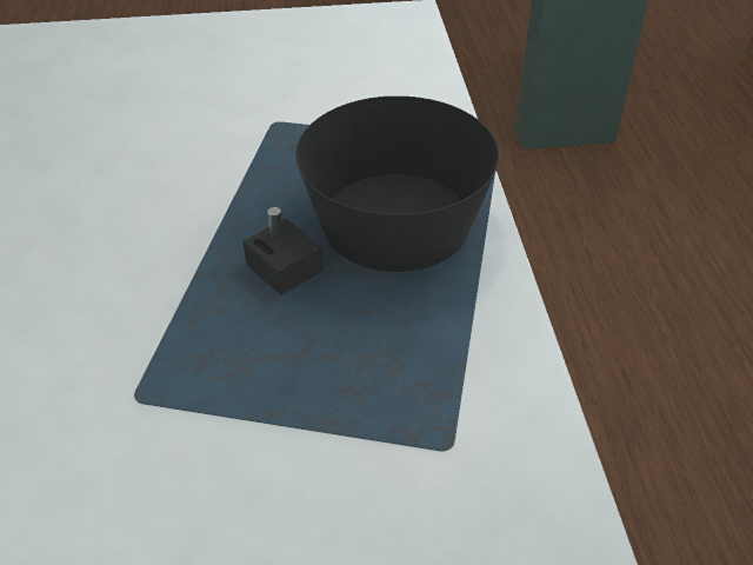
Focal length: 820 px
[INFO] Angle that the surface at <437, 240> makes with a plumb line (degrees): 14
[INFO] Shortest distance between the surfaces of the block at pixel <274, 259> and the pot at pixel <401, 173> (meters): 0.023
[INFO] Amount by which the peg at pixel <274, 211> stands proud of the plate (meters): 0.037
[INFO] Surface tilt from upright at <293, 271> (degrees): 1
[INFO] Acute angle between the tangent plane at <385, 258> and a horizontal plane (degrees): 76
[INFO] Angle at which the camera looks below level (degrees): 44
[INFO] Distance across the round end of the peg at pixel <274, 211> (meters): 0.016
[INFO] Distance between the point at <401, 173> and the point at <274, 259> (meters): 0.267
